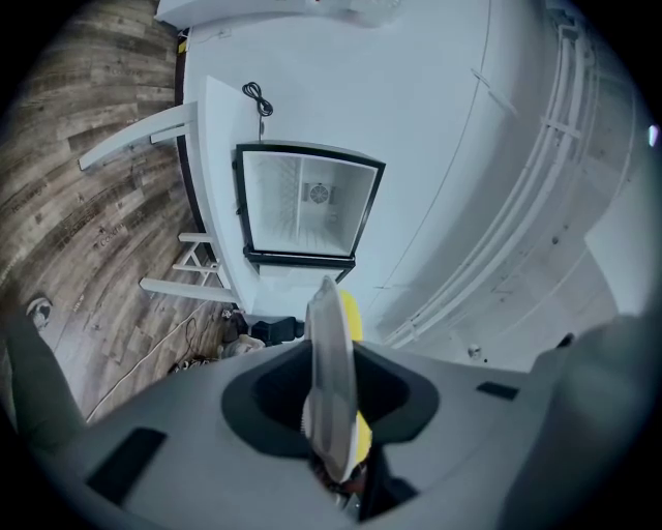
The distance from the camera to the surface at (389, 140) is 34.0 inches.
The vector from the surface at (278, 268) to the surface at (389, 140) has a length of 43.4 inches.
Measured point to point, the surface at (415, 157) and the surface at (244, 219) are 48.6 inches apart.
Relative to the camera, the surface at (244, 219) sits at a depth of 20.5 inches.
